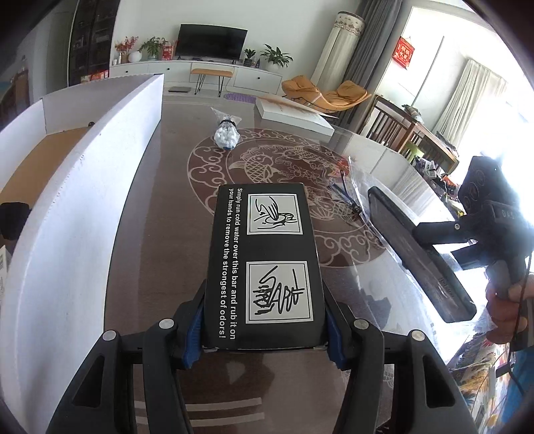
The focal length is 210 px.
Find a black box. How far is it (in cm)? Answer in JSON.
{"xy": [264, 300], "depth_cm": 9.1}
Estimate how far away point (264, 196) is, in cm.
12.6
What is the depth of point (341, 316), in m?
0.083
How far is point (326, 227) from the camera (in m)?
0.259
